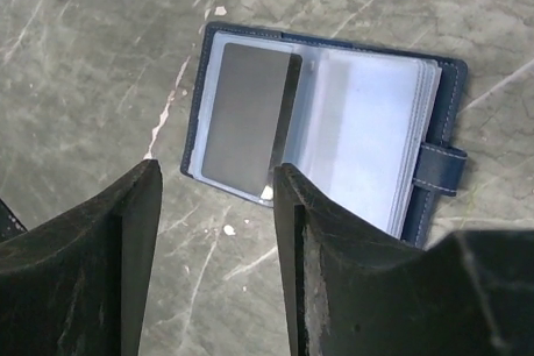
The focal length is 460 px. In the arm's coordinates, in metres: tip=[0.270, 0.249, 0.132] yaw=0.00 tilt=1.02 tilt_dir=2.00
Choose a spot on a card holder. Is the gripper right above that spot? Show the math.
Card holder: pixel (439, 164)
Spot straight below the gripper: (344, 147)
Error right in the picture ≈ 0.046 m
Error up in the picture ≈ -0.006 m
Picture right, in the arm's axes = (cos(yaw), sin(yaw)) = (cos(0.00), sin(0.00)) = (1.000, 0.000)
Picture up, in the arm's axes = (-sin(yaw), cos(yaw)) = (0.000, 1.000)
Move = error right × picture right + error up × picture up = 0.046 × (1.000, 0.000) + (-0.006) × (0.000, 1.000) = (0.046, -0.006) m
New position = tip + move = (0.270, 0.249) + (0.046, -0.006) = (0.316, 0.243) m
Length of the move = √(0.046² + (-0.006)²) = 0.046 m
Lined up (within 0.02 m)? 0.046 ≥ 0.02, so no
